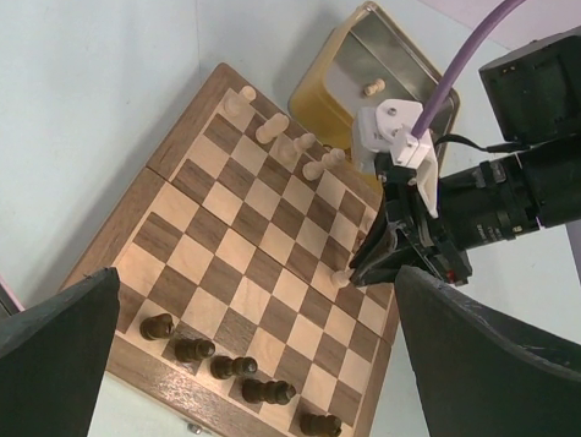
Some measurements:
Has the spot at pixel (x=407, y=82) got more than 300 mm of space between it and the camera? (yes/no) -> Yes.
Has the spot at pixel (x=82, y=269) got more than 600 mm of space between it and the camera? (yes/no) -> No.
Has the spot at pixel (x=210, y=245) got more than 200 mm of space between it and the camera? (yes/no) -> Yes.
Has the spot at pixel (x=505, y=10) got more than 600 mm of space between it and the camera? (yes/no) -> No.
